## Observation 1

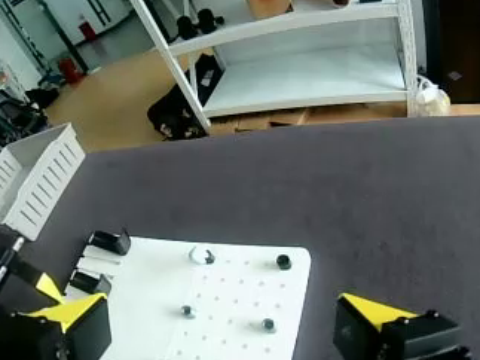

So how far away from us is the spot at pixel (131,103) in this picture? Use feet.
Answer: 8.6
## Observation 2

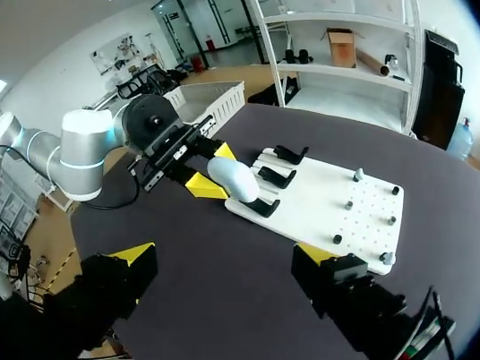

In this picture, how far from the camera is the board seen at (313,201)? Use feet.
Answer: 1.0
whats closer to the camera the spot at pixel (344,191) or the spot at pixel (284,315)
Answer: spot at pixel (284,315)
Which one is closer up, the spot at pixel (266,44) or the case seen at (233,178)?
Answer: case seen at (233,178)
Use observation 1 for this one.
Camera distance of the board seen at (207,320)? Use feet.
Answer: 0.9
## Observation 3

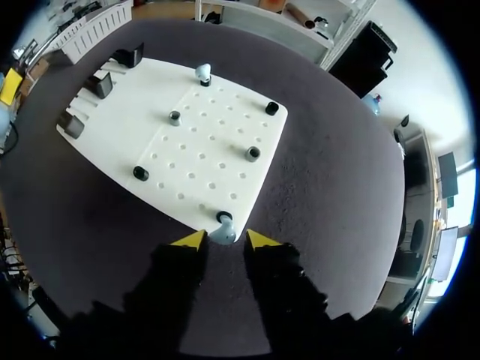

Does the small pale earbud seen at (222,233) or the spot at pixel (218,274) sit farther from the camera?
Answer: spot at pixel (218,274)
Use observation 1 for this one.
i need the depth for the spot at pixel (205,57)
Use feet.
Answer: 6.8
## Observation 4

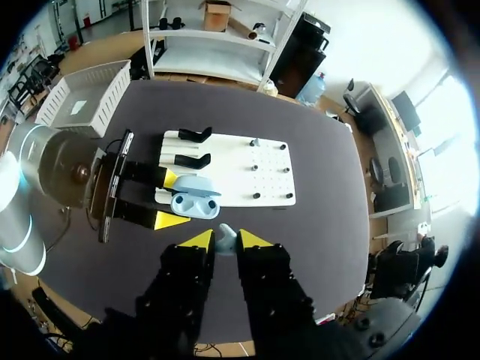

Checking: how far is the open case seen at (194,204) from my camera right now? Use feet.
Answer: 0.5
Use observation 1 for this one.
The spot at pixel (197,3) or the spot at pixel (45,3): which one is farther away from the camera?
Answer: spot at pixel (45,3)
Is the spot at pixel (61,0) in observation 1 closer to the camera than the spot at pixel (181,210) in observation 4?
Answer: No
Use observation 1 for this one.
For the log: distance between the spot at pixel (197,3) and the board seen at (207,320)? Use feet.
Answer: 6.1
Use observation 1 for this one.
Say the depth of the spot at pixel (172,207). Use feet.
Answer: 1.3
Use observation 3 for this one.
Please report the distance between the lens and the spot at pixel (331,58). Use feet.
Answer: 2.4
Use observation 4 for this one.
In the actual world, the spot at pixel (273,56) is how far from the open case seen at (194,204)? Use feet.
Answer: 4.7
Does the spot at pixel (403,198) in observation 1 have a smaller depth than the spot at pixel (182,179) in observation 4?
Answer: No
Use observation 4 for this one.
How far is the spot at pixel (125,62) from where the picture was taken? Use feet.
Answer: 1.0
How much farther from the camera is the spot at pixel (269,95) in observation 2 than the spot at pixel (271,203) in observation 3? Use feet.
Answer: 5.4
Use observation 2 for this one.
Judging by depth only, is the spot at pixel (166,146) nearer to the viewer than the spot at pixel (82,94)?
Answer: Yes
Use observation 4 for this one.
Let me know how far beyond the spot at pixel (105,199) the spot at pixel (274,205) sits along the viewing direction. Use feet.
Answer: 0.6
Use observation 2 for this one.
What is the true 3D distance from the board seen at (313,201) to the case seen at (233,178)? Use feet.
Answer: 0.6
